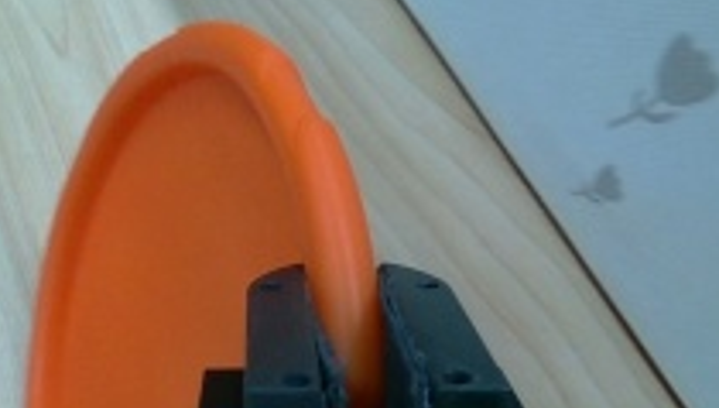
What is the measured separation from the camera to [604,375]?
24.6 cm

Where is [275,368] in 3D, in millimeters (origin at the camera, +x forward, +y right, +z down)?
(79, -9, 18)

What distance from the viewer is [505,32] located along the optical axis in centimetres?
26.3

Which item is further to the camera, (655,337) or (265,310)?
(655,337)

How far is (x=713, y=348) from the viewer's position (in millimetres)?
220

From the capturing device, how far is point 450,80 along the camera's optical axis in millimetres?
303

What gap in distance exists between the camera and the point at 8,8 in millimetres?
286

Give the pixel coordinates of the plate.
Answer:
(172, 310)

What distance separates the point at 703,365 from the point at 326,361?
6.94 inches

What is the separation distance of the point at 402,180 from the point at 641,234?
8.2cm

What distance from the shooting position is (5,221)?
0.238 metres

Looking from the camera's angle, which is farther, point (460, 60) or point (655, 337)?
point (460, 60)

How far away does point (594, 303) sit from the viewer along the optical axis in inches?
10.22

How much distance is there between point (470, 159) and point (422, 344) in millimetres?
204

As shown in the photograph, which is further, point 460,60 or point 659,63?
point 460,60

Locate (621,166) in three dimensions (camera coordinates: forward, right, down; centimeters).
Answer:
(23.2, 7.7, -1.0)

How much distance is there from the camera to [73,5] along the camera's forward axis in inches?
11.50

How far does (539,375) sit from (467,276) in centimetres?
4.0
